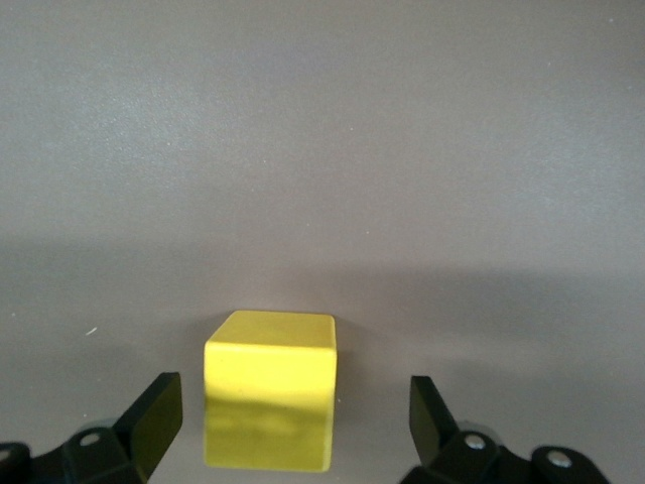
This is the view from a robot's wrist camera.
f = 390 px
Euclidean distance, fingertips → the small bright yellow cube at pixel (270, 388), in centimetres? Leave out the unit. 2.0
